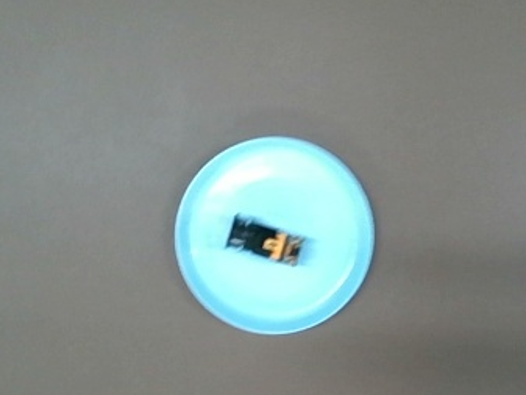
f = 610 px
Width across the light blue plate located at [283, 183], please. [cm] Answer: Approx. 18.8 centimetres.
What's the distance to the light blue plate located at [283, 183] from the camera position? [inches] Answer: Approx. 22.7 inches.
